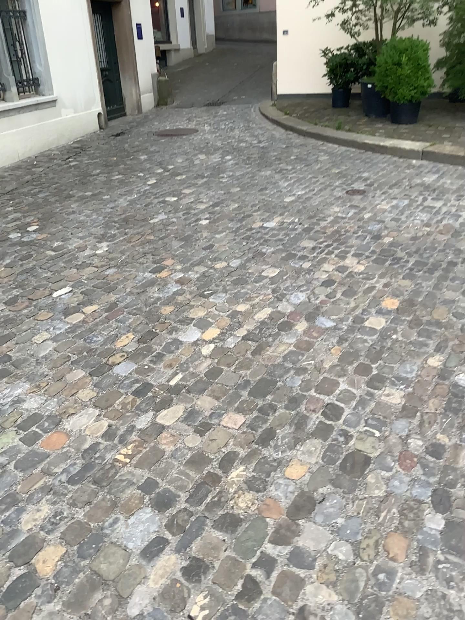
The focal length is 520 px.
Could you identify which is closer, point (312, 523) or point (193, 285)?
point (312, 523)

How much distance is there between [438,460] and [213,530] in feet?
2.84

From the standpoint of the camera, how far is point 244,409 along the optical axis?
7.30 feet

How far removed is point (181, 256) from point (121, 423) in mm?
1729

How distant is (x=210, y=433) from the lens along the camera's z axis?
211 cm

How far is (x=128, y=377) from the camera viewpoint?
2451mm

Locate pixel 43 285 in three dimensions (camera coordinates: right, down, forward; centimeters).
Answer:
(-124, -12, 341)

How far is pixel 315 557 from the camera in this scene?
1593 millimetres

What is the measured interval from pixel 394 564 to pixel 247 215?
315 centimetres

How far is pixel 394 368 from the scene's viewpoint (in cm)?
243

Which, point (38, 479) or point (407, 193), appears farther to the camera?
point (407, 193)

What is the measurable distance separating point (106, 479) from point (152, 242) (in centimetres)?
234

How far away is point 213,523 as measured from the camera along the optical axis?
1726 mm

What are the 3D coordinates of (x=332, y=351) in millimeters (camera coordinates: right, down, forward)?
(501, 239, 2578)

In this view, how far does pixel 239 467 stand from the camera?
6.35ft

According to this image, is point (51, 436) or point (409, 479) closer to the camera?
point (409, 479)

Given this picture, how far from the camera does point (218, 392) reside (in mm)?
2330

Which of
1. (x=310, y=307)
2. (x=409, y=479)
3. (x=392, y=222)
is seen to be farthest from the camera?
(x=392, y=222)

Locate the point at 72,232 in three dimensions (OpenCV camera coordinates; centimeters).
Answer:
(-132, -59, 428)

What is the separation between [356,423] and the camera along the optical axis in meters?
2.11

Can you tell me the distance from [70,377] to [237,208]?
7.98 feet

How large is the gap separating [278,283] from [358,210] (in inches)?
55.2

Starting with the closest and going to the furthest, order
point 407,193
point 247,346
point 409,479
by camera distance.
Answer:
point 409,479 → point 247,346 → point 407,193
